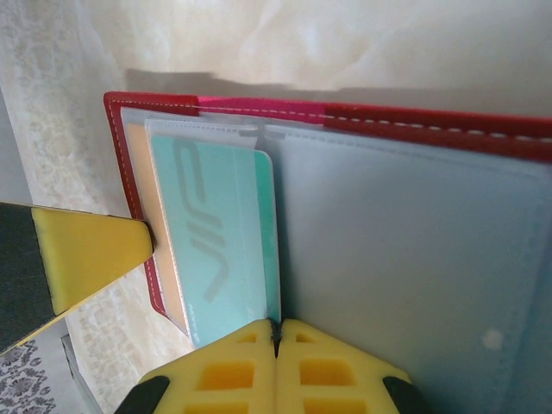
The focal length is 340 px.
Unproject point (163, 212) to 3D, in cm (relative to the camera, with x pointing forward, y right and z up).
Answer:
(11.9, -4.0, -0.1)

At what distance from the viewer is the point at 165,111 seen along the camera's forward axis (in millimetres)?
107

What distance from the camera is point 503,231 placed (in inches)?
1.93

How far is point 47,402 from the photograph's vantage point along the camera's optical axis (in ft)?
1.842

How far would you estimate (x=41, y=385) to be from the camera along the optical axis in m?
0.550

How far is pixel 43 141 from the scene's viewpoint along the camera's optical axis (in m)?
0.281

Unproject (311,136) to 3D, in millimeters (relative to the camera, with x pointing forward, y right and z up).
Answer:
(68, 7, 15)

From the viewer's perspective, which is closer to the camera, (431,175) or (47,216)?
(431,175)

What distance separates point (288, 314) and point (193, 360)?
29 millimetres

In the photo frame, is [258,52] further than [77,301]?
No

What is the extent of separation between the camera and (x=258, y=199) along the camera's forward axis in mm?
79

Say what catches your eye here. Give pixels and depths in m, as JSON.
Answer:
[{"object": "grey pocket", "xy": [405, 259], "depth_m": 0.061}]

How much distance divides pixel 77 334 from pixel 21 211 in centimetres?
37.9

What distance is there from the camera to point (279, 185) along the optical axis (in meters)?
0.077

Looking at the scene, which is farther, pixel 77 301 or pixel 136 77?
pixel 136 77

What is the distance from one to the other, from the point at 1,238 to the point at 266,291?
8.4 cm

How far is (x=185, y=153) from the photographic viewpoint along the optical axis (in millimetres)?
95
